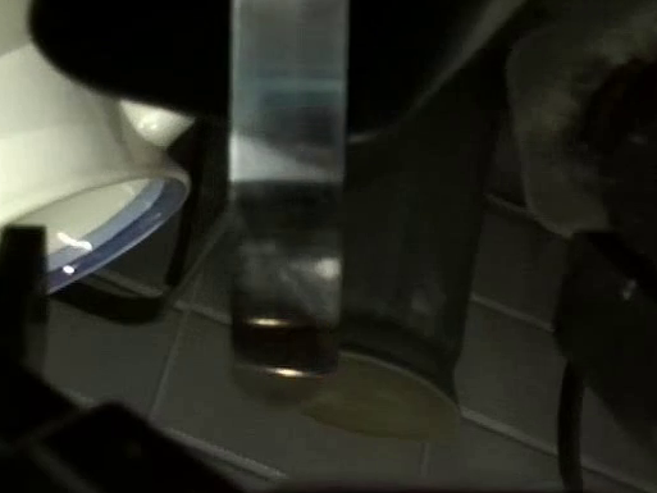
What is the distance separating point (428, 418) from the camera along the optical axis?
0.925 feet

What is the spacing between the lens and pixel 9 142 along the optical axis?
8.61 inches

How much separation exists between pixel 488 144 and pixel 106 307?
0.439 ft

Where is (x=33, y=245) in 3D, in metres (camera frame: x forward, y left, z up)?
(0.139, 0.045, 0.000)

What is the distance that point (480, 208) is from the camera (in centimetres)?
30.6

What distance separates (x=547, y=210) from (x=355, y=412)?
0.111 m

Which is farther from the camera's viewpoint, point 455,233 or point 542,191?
point 455,233

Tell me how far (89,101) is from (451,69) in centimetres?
13.2

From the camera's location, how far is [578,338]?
6.61 inches

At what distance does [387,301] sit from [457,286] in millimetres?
26

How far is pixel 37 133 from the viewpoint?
0.222 meters

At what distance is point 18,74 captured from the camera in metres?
0.225

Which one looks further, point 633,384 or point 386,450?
point 386,450

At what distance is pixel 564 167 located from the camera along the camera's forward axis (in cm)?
18.9

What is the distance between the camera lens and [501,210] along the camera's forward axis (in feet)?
1.357

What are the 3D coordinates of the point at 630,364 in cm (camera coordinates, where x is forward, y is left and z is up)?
(15.2, -4.3, -1.7)

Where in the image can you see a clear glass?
[414, 251]

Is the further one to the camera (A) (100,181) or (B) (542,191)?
(A) (100,181)
